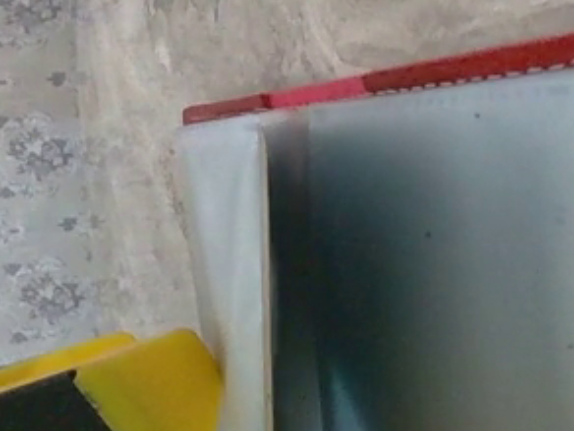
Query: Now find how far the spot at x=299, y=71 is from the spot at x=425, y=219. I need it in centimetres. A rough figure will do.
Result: 6 centimetres
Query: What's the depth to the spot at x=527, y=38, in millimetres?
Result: 76 millimetres
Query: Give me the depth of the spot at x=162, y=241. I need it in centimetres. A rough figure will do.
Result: 28 centimetres
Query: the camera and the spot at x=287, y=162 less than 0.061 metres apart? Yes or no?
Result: no
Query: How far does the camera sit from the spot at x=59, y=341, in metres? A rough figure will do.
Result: 0.62 metres
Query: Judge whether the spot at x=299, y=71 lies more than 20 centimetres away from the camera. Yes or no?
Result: no
